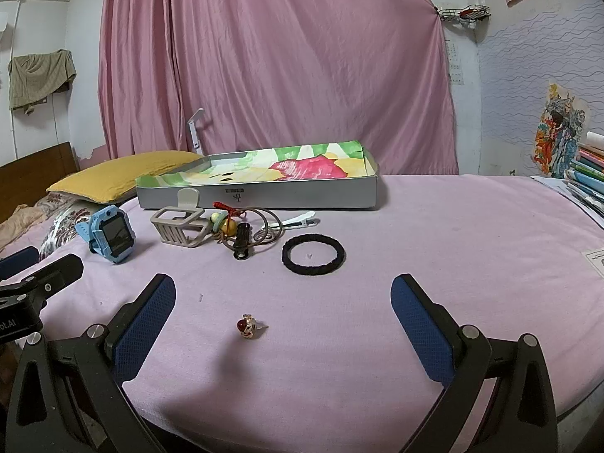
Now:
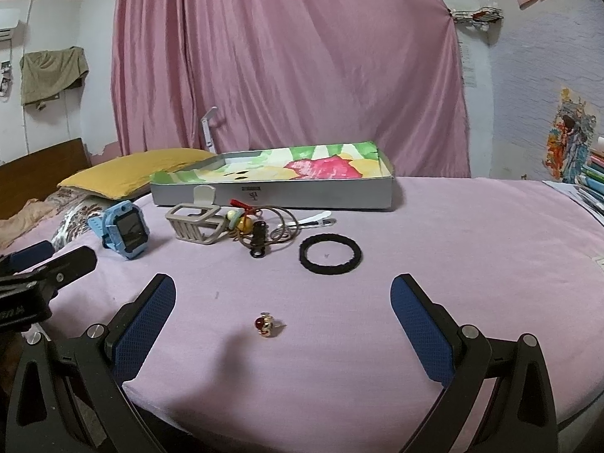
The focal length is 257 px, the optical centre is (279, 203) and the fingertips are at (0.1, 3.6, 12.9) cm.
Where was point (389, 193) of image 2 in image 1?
[373, 192]
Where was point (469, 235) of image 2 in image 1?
[459, 233]
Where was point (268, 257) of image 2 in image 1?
[252, 258]
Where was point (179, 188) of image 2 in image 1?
[165, 191]
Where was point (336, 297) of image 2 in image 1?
[332, 298]
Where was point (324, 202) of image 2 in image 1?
[308, 202]
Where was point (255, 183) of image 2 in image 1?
[239, 185]
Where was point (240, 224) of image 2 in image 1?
[224, 226]
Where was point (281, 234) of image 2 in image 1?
[265, 235]
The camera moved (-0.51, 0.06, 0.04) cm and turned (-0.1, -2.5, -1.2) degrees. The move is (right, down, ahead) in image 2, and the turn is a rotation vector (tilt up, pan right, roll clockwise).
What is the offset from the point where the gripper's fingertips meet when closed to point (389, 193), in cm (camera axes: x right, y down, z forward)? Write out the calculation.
In image 1: (373, 192)
Lens distortion: small
Corrected for the turn = (373, 192) rotated by (0.1, 2.5, 1.2) degrees = (386, 193)
Parallax in x = 386 - 389 = -3 px, too small to triangulate
Depth by eye ≈ 26.4 cm
Right of the camera ≈ 12.1 cm
Down from the camera ≈ -1.1 cm
From the fingertips = (right, down, depth) - fingertips = (12.1, -1.1, 26.4) - (0.1, 3.6, 12.9) = (12.0, -4.7, 13.5) cm
If I closed now, would that point be between the fingertips? no
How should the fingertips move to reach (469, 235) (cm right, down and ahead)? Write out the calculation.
In image 1: (459, 233)
Lens distortion: too large to triangulate
Depth by eye ≈ 19.6 cm
Right of the camera ≈ 18.3 cm
Down from the camera ≈ 3.1 cm
From the fingertips = (right, down, depth) - fingertips = (18.3, 3.1, 19.6) - (0.1, 3.6, 12.9) = (18.2, -0.5, 6.7) cm
If I closed now, would that point be between the fingertips? no
